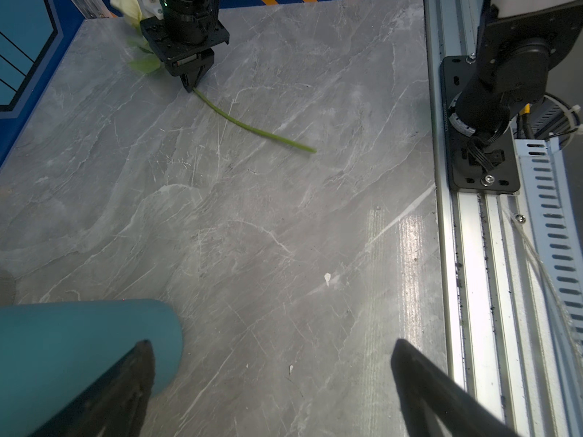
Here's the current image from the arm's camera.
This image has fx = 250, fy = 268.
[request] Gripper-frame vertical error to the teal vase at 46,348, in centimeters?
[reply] down: 4.9 centimeters
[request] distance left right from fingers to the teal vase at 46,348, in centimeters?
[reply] left: 13.9 centimeters
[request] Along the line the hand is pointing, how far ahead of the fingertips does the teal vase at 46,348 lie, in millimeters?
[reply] 40 millimeters
